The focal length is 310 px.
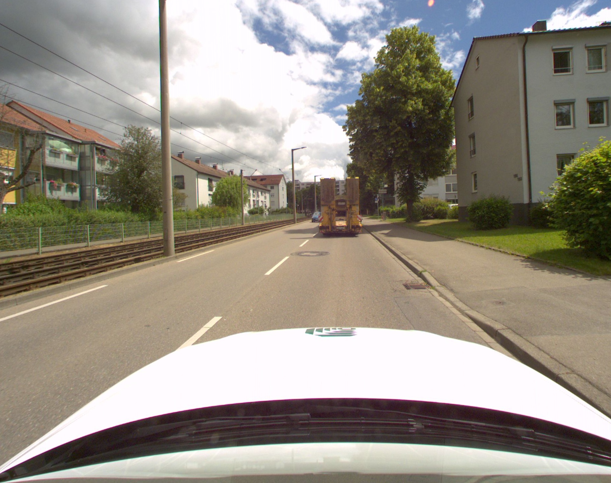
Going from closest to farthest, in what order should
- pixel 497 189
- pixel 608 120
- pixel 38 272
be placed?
pixel 38 272
pixel 608 120
pixel 497 189

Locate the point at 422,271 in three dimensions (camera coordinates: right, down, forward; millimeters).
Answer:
(2690, 662, 6995)

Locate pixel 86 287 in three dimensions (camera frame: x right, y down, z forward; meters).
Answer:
(-4.51, 0.89, 6.89)

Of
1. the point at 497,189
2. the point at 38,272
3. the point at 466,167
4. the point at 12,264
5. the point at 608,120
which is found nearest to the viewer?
the point at 38,272

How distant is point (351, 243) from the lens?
1446 centimetres

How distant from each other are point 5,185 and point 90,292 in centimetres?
1602

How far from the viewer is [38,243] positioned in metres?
17.0

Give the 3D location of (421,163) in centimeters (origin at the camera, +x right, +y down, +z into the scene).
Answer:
(997, -651, 2527)

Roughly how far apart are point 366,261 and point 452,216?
2372 centimetres

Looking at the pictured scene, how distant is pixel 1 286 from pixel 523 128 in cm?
1995

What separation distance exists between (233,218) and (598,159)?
1378 inches

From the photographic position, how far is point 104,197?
2587 centimetres

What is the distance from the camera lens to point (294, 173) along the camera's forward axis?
39552 millimetres

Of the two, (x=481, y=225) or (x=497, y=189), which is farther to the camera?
(x=497, y=189)

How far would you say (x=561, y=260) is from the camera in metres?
6.54

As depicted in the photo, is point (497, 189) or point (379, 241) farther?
point (497, 189)

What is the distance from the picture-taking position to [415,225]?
899 inches

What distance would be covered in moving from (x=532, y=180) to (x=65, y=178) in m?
35.3

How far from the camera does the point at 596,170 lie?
248 inches

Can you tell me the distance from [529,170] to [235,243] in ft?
48.6

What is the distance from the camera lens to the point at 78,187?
28282 millimetres

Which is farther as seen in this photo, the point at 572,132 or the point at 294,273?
the point at 572,132

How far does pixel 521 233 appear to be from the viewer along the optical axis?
485 inches
